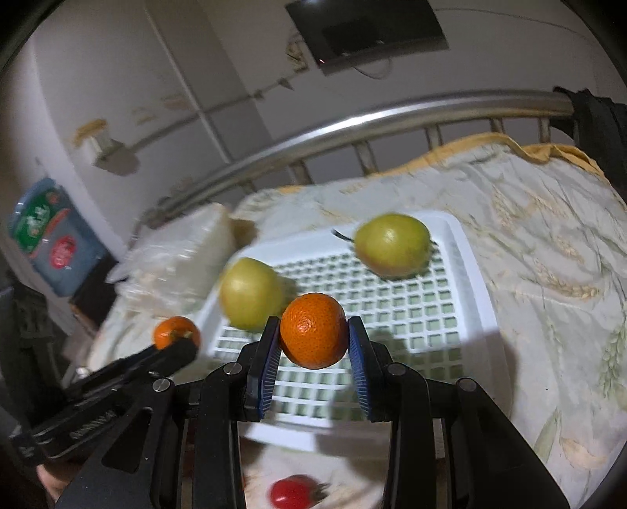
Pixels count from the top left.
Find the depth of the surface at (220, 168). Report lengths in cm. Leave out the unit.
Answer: 51.1
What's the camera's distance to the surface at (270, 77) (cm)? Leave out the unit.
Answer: 113.7
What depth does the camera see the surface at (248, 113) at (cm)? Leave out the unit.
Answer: 122.5
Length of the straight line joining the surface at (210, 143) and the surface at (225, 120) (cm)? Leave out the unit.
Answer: 21.3
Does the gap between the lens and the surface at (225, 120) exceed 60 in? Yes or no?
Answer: no
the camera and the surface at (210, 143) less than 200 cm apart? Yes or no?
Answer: yes
